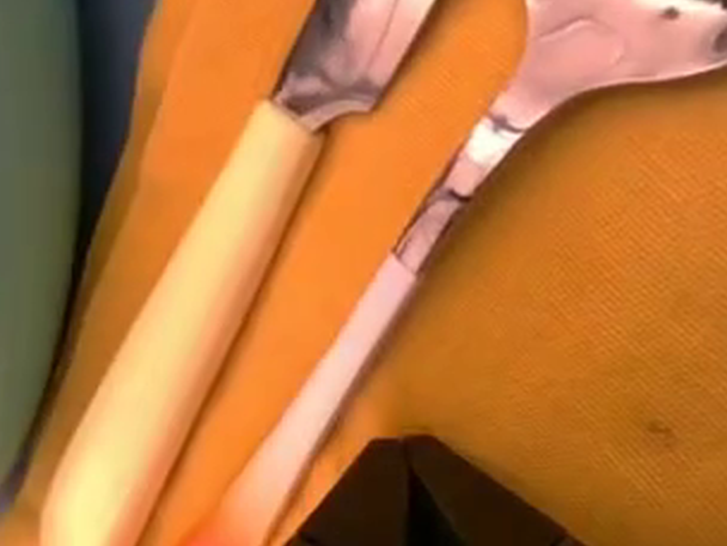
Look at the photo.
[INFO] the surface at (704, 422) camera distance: 8.9 centimeters
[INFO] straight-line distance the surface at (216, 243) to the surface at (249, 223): 0.7 centimeters
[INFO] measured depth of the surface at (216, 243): 12.2 centimeters
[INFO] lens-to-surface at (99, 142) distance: 14.8 centimeters
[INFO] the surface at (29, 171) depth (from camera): 12.8 centimeters
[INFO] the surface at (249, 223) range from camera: 12.0 centimeters
